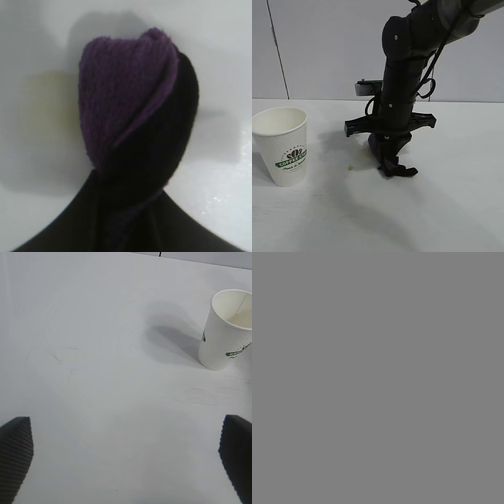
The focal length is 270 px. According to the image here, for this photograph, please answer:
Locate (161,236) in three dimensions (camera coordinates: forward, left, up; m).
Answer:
(0.070, -0.009, -0.028)

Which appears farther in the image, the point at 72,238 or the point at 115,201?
the point at 115,201

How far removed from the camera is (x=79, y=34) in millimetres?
121

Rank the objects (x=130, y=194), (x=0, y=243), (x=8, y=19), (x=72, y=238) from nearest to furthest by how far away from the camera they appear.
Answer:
(x=72, y=238)
(x=130, y=194)
(x=8, y=19)
(x=0, y=243)

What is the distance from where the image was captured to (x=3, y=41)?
0.401 ft

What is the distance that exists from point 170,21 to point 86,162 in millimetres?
77

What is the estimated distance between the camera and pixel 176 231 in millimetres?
73

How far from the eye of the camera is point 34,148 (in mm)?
135

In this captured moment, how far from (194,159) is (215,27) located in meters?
0.062

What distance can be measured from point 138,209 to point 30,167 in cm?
7.0

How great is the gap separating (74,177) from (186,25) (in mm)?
91

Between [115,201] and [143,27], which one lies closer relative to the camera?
[115,201]

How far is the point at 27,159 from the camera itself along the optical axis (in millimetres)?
136

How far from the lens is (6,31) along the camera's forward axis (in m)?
0.121

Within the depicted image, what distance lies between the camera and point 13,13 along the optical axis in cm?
11.9

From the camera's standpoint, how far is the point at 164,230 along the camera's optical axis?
0.073 metres

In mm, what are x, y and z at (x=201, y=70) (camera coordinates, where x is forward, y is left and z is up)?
(124, -34, 25)

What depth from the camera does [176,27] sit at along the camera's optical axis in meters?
0.122

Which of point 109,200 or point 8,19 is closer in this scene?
point 109,200

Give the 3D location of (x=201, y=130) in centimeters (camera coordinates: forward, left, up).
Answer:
(13.1, -3.6, -0.2)

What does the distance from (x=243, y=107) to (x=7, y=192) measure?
0.412ft

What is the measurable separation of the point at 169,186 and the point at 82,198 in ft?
0.195

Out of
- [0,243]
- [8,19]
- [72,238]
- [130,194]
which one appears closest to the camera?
[72,238]
